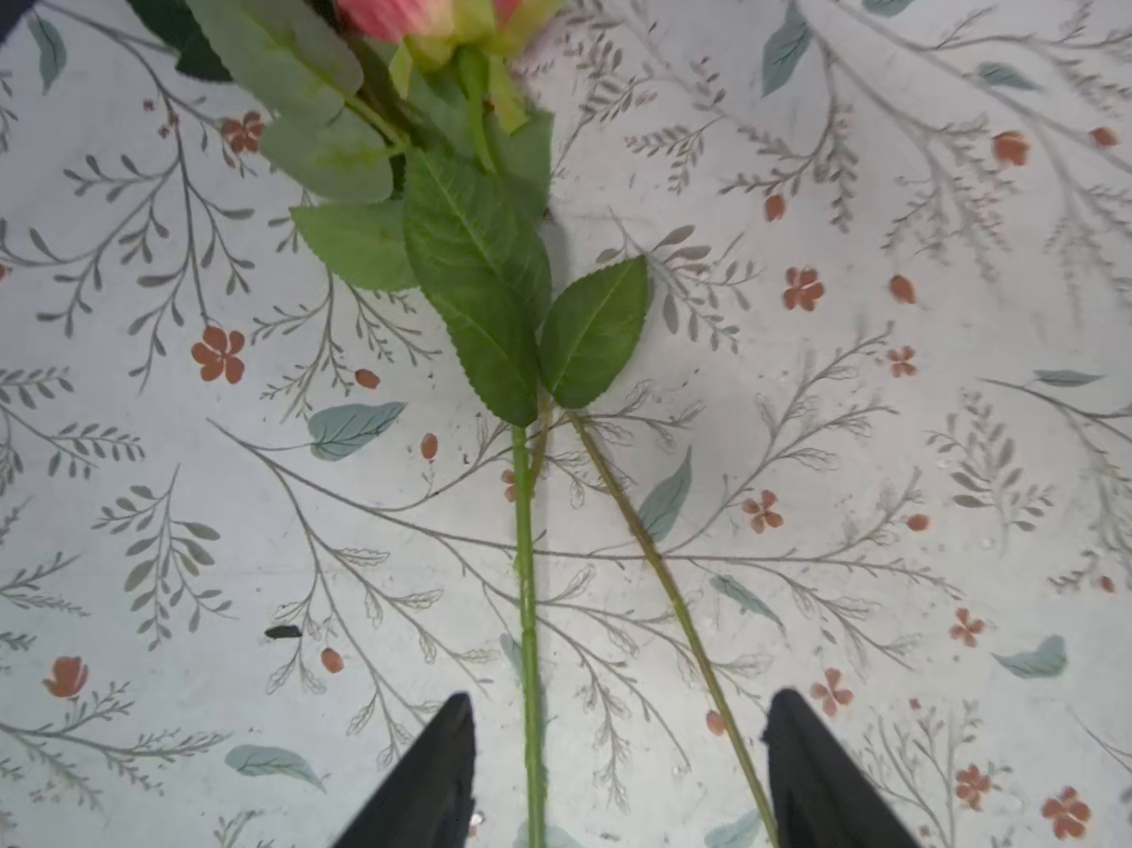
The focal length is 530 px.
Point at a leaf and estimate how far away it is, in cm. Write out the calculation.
Position in the image: (343, 426)
Edge pixels: (311, 436), (390, 425)
Size in pixels = √((390 - 311)² + (436 - 425)²) = 80 px
Actual size ≈ 2.7 cm
Depth = focal length · actual size / size in pixels = 530 · 2.7 / 80 = 17.9 cm
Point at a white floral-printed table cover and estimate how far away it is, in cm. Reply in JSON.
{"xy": [990, 407], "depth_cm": 20.1}
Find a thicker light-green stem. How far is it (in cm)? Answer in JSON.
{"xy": [537, 762], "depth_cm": 17.3}
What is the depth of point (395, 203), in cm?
17.9
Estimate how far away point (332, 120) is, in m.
0.162
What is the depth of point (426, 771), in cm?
7.3
